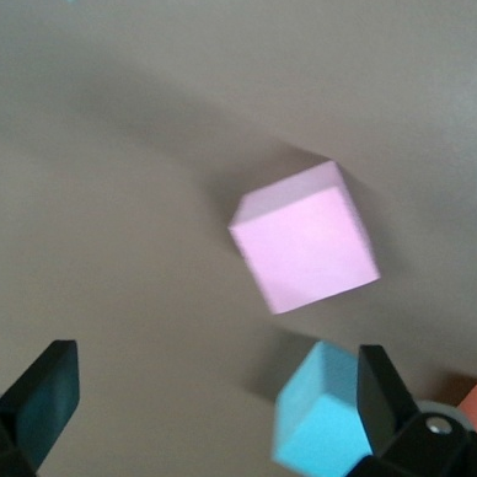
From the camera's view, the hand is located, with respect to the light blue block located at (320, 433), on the left.
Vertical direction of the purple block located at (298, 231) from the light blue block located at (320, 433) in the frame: up
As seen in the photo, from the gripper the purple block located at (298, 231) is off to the right.
